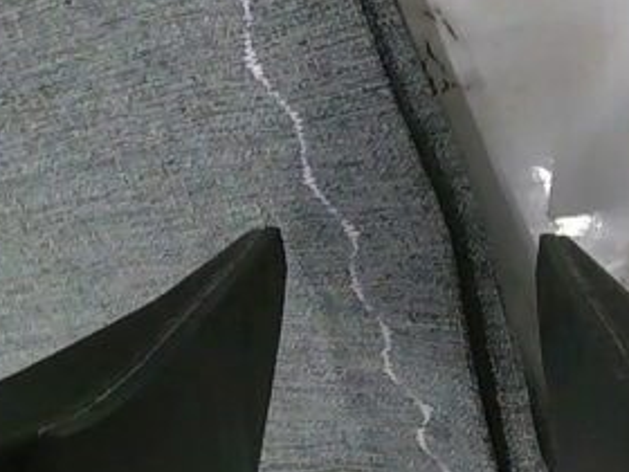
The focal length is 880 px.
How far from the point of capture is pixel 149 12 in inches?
6.05

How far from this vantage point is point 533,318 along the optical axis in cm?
17.0

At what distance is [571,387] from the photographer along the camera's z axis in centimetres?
10.4

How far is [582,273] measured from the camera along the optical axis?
11.8cm

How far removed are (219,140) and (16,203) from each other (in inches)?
2.01

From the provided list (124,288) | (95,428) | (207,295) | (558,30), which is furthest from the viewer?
(124,288)

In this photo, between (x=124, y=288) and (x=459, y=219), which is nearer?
(x=459, y=219)

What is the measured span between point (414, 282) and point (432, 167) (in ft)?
0.072

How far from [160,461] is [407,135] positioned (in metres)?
0.074

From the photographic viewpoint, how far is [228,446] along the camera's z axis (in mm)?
117

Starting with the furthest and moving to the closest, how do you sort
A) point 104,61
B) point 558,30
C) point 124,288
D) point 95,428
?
1. point 124,288
2. point 104,61
3. point 558,30
4. point 95,428

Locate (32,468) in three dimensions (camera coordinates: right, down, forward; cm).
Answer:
(-1.9, 1.6, 6.6)

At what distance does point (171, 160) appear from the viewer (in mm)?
170

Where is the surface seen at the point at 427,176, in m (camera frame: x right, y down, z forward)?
(0.020, -0.010, 0.151)

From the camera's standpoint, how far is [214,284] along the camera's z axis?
12.1 centimetres

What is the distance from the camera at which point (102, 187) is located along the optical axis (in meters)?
0.179

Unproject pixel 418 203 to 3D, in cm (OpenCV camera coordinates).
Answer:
(1.8, -0.6, 15.1)

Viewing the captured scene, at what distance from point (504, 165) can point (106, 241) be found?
0.083 metres

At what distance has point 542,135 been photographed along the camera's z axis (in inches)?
5.82

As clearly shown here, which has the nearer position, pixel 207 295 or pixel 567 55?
pixel 207 295

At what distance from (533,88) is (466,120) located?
14 mm
